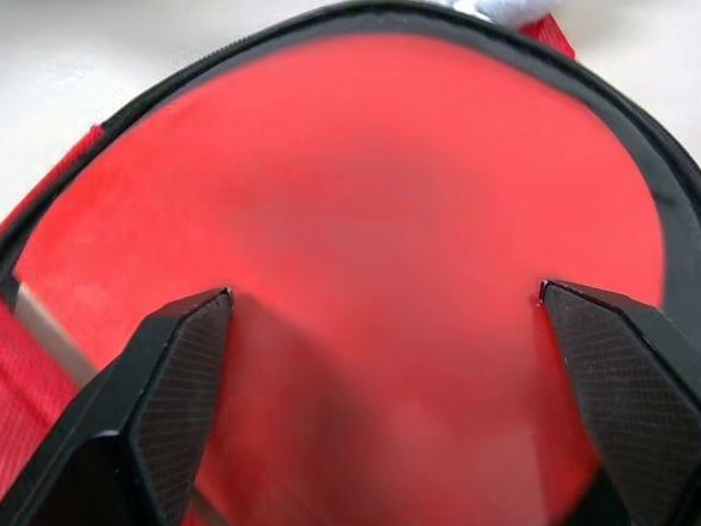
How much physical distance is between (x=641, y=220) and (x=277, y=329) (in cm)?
8.8

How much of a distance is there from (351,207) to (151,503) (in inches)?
3.01

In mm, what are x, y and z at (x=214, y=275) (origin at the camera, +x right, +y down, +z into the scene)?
(-31, 3, 108)

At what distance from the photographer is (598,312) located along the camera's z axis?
0.265 feet

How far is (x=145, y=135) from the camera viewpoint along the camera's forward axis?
0.13m

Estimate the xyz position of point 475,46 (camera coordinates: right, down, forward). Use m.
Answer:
(0.039, -0.068, 0.148)

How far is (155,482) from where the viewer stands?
0.06 meters

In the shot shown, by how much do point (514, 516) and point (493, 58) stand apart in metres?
0.12

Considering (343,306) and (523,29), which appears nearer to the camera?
(343,306)

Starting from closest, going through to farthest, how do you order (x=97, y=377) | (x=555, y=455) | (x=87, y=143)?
(x=97, y=377)
(x=555, y=455)
(x=87, y=143)

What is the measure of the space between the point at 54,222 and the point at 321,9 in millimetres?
110

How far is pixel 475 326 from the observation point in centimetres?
10.1

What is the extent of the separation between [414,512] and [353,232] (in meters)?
0.06

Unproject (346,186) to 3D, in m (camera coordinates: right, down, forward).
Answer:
(-0.001, -0.019, 0.120)

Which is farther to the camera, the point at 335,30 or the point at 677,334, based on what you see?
the point at 335,30

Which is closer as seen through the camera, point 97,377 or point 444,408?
point 97,377

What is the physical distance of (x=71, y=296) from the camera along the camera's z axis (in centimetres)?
10.6

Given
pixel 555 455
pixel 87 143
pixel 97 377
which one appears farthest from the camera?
pixel 87 143

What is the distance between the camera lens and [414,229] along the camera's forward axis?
0.11 m

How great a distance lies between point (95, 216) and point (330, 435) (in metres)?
0.08

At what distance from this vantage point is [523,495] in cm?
8.4

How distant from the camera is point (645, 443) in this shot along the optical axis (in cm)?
6.9

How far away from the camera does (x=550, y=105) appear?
0.13 metres
